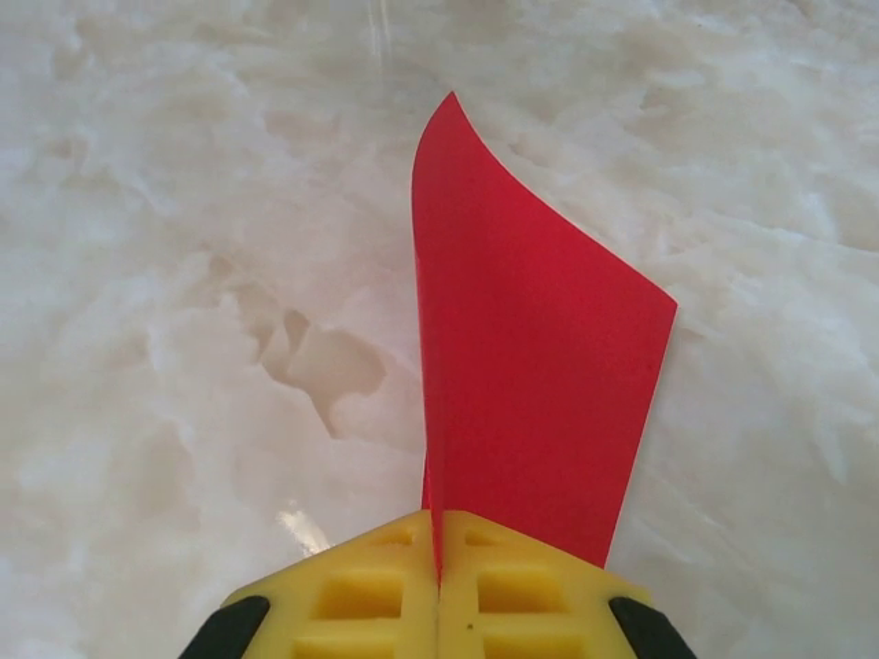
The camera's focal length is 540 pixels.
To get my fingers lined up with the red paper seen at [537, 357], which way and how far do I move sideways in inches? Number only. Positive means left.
-1.1
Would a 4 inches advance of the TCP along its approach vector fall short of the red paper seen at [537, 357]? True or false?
false
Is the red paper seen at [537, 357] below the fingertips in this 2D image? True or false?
false
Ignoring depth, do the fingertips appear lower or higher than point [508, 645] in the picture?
higher
